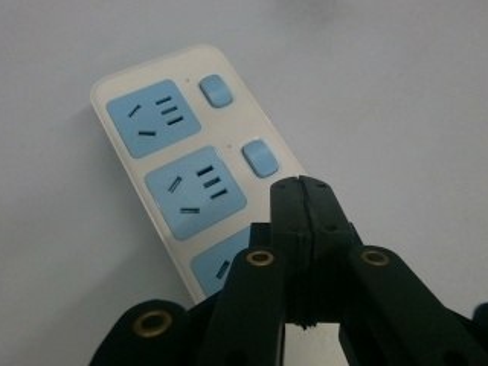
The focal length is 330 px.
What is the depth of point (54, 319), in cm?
14.6
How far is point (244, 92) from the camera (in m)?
0.168
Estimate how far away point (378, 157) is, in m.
0.199
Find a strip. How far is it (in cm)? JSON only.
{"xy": [173, 153], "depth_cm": 14.9}
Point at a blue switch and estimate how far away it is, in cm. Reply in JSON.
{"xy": [261, 159], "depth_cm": 15.4}
